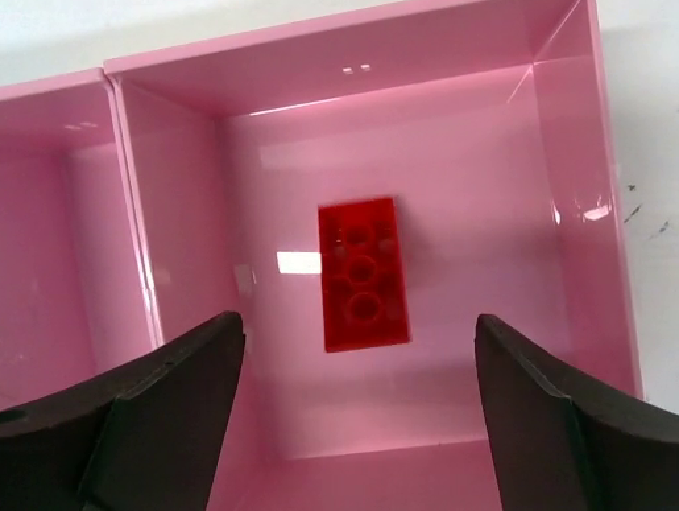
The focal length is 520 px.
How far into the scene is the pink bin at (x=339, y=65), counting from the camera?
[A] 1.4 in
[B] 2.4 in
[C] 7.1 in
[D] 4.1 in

[C] 7.1 in

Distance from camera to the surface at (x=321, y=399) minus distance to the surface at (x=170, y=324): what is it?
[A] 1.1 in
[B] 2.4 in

[B] 2.4 in

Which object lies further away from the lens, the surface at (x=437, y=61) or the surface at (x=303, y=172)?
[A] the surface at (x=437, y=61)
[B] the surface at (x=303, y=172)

[B] the surface at (x=303, y=172)

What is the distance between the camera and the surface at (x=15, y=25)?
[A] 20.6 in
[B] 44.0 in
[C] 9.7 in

[C] 9.7 in

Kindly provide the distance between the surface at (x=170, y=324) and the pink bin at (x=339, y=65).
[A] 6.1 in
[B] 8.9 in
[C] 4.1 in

[C] 4.1 in

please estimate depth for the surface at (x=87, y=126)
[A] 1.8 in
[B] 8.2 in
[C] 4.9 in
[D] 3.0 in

[B] 8.2 in

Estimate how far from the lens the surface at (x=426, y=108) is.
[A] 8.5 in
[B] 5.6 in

[A] 8.5 in

